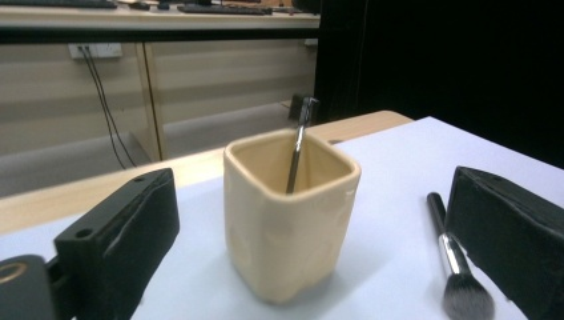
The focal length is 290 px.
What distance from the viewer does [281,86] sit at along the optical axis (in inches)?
69.97

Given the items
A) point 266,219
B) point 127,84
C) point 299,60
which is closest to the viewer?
point 266,219

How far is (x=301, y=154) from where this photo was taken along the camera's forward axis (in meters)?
0.254

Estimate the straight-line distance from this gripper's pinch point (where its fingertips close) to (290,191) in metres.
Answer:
0.140

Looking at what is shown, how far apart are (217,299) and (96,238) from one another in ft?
0.633

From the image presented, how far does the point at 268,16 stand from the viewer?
144.6 centimetres

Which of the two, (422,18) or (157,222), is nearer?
(157,222)

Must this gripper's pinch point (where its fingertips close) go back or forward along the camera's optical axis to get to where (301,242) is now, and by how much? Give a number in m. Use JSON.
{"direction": "forward", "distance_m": 0.078}

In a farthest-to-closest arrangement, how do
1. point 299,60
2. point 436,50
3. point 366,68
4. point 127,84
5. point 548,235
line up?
point 299,60 → point 366,68 → point 127,84 → point 436,50 → point 548,235

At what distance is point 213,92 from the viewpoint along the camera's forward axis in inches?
59.60

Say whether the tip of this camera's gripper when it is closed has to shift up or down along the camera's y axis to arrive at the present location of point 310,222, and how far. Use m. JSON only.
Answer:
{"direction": "down", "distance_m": 0.033}

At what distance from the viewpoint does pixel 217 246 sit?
0.272m

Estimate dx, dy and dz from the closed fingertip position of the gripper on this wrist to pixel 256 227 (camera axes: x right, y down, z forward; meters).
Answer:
(-0.027, 0.037, 0.076)

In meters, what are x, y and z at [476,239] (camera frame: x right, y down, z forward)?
(0.055, 0.022, 0.080)

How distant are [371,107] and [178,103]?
957 millimetres

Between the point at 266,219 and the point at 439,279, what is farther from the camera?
the point at 439,279

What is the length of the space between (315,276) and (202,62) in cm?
136.7

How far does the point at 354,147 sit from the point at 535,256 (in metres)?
0.408

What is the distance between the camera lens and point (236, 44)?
146.2 cm

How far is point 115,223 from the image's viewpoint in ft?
0.210

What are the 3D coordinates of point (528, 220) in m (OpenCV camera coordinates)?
(0.056, 0.014, 0.065)

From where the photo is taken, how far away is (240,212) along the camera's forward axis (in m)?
0.205

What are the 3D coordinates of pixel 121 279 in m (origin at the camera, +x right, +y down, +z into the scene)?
(-0.036, 0.027, 0.065)

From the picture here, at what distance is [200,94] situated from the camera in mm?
1472

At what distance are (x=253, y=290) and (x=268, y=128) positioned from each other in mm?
1767

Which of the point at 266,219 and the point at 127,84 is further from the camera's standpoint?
the point at 127,84

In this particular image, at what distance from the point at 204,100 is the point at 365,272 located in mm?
1396
